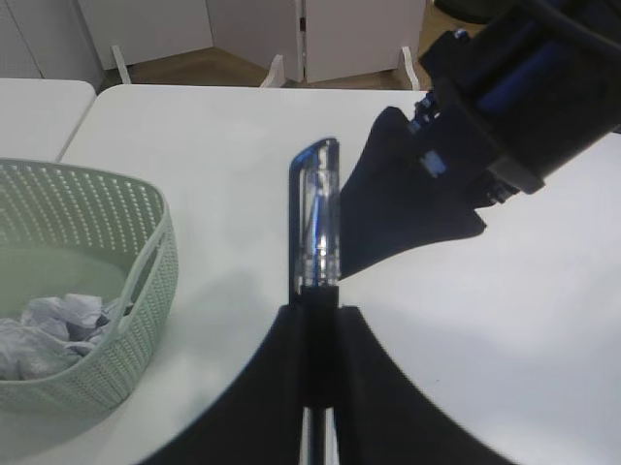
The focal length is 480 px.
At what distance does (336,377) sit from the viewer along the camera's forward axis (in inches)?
3.61

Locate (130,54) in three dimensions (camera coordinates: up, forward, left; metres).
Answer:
(0.557, 1.660, 0.624)

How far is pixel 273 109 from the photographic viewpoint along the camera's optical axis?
53.4cm

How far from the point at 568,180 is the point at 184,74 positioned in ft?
4.97

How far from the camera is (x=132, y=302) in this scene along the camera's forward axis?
28.7 centimetres

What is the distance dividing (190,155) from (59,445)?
278 mm

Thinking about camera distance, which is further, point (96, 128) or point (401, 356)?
point (96, 128)

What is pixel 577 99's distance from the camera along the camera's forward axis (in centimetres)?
17.6

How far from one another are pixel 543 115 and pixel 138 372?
28.2cm

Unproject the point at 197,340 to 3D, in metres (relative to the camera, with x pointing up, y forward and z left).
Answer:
(-0.093, 0.357, 0.085)

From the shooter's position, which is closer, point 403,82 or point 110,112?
point 110,112

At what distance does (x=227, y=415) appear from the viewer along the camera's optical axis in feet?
0.24

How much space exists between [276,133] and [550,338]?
1.045 ft

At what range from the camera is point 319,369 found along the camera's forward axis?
10.6 centimetres

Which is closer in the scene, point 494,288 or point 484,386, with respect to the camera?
point 484,386

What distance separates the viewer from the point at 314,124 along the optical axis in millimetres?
517

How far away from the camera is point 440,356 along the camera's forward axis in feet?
1.14

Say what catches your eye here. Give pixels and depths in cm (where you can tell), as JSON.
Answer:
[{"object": "basket", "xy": [97, 291]}, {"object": "pen", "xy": [318, 223], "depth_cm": 11.7}]
